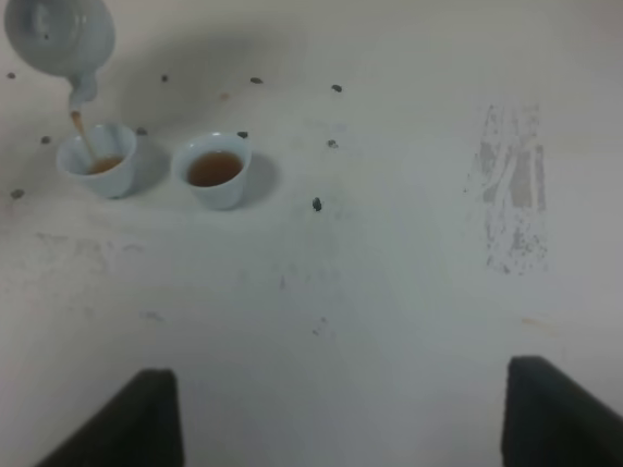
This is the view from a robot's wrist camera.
Q: Determine the additional camera distance of the spot at (273, 88) over the spot at (599, 390). A rough figure will do. Use a full sentence.
A: The depth offset of the spot at (273, 88) relative to the spot at (599, 390) is 19 cm.
Q: What's the straight distance from the spot at (599, 390) over to the spot at (49, 94)? A rough figure will do. Use a full sentence.
A: The 3D distance between the spot at (599, 390) and the spot at (49, 94) comes to 50 cm.
Q: i need the depth for the spot at (17, 133)
A rough figure will do. Use a full sentence.
A: From the viewpoint of this photo, the spot at (17, 133) is 57 cm away.
Q: Measure the straight-line distance from the spot at (17, 133) to the spot at (171, 234). A rough figure will do. Use a full sentence.
A: The segment joining the spot at (17, 133) and the spot at (171, 234) has a length of 19 cm.
Q: Of the two, the spot at (49, 94) and the spot at (171, 234), which is closest to the camera? Use a full sentence.
A: Out of the spot at (49, 94) and the spot at (171, 234), closest to the camera is the spot at (171, 234).
Q: How far into the scene is the spot at (275, 243), counting from the camera? A rough figure will do. Use a full sentence.
A: Measured from the camera, the spot at (275, 243) is 47 cm away.
Q: Is the separation between the spot at (607, 271) and the camera under 20 cm?
A: no
